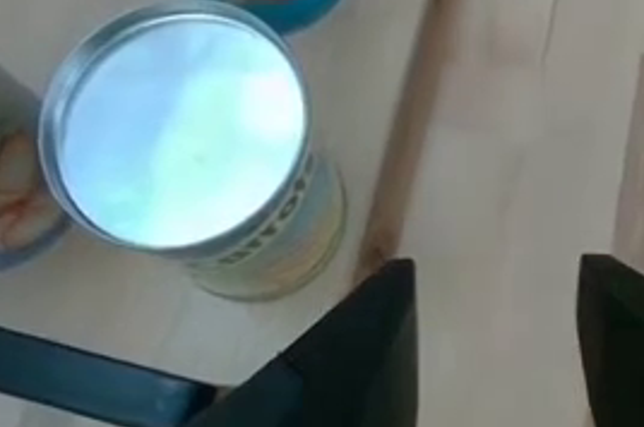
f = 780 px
> is the silver lid located at column 174, row 133 over 4.9 cm wide
True or false?
true
> Give me the range from the camera to the silver lid located at column 174, row 133.
The estimated depth of the silver lid located at column 174, row 133 from the camera is 19.8 cm.
